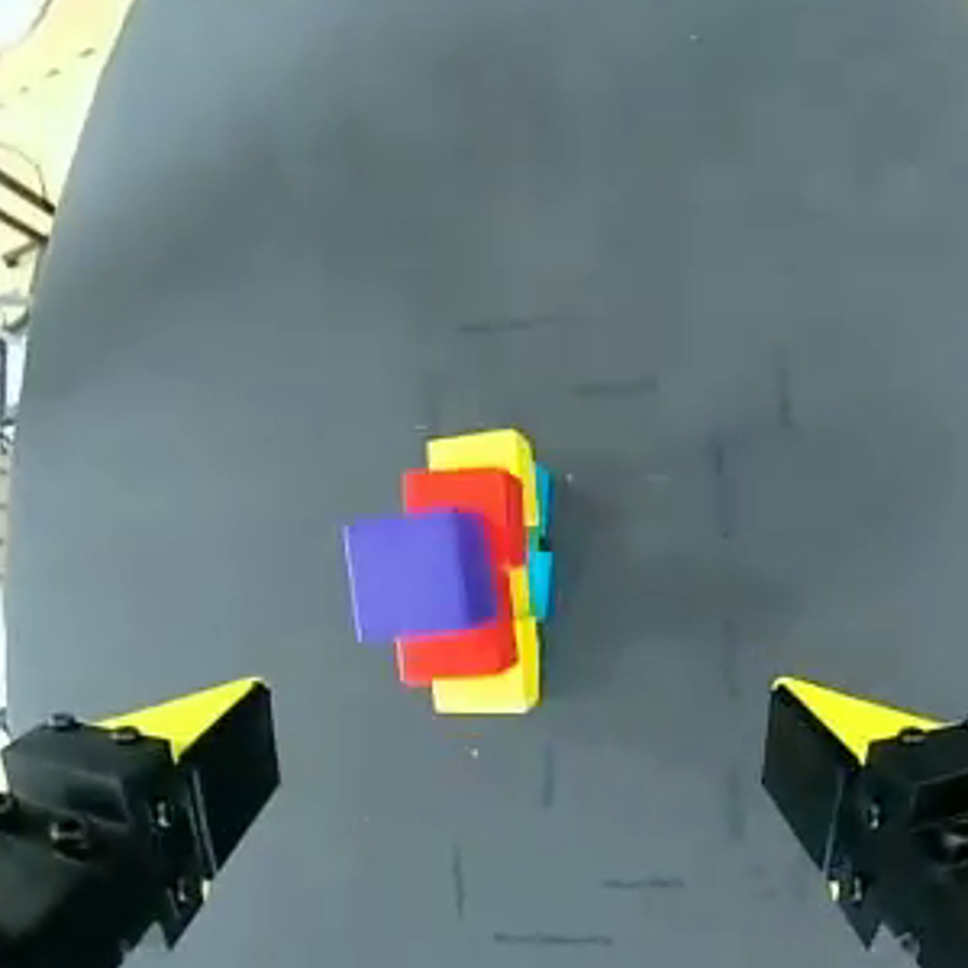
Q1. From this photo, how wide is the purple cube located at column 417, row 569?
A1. Something like 3.5 cm.

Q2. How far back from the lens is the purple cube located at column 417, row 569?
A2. 15.7 cm or so.

